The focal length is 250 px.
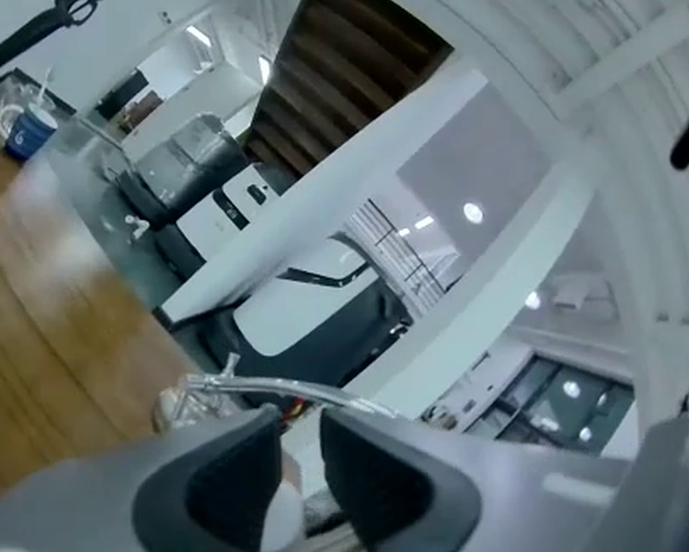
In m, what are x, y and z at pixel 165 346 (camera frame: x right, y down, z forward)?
(-0.299, 0.120, 0.355)

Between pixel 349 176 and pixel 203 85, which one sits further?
pixel 203 85

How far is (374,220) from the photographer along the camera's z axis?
6279mm

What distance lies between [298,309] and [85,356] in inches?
43.70

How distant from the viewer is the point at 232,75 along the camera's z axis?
2652 millimetres

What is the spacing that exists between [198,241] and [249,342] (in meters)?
0.843

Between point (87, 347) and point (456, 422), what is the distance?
245.46 inches

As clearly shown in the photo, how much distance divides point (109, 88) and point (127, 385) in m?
3.483

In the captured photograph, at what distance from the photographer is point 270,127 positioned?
2510 millimetres

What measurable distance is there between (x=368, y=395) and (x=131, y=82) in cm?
529.3

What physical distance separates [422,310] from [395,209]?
2.564 meters

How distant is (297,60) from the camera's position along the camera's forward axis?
1925mm

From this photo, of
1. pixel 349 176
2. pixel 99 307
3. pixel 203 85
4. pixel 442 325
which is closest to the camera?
pixel 99 307

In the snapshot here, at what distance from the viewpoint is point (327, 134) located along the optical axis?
2.177 metres

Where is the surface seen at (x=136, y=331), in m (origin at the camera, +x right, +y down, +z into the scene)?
(-0.319, 0.086, 0.310)

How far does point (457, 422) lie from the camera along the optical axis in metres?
4.902

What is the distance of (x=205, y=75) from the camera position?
2.618 m

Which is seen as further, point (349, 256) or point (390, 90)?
point (390, 90)

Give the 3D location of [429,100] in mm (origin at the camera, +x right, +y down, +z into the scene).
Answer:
(487, -944, 1240)

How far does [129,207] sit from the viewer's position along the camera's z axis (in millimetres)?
1603

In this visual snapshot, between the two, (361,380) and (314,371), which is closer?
(361,380)

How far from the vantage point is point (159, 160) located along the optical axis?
1674 millimetres

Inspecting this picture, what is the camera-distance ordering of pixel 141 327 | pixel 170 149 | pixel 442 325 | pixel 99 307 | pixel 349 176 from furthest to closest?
pixel 170 149
pixel 349 176
pixel 442 325
pixel 141 327
pixel 99 307
